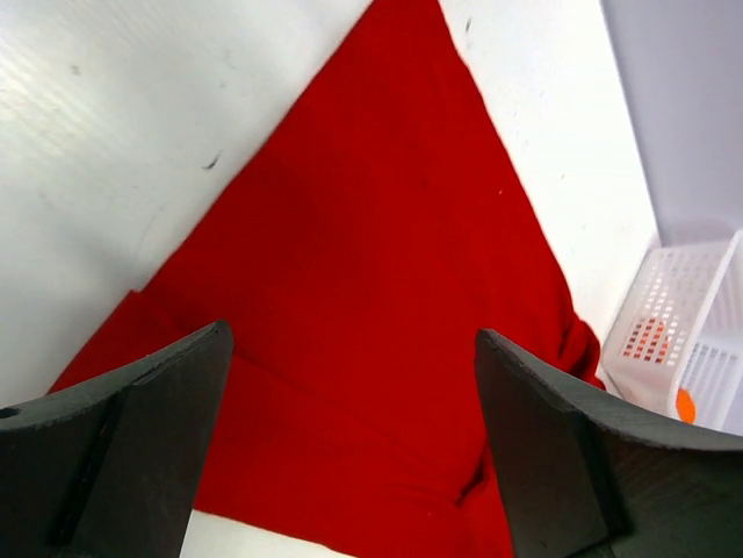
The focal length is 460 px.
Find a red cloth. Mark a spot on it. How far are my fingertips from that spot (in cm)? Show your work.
Where the fingertips would meet: pixel (351, 336), depth: about 14.9 cm
Red cloth: pixel (375, 237), depth: about 31.6 cm
Forward = object depth - fingertip depth = 31.6 - 14.9 = 16.7 cm
Right of the fingertips: about 1.0 cm
Down from the fingertips: about -4.8 cm
Straight-line distance = sqrt(forward^2 + right^2 + down^2) = sqrt(16.7^2 + 1.0^2 + (-4.8)^2) = 17.4 cm
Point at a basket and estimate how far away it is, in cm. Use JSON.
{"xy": [671, 359], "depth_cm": 53.9}
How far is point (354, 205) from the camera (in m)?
0.298
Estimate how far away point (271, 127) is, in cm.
25.5
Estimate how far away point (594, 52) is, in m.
0.455
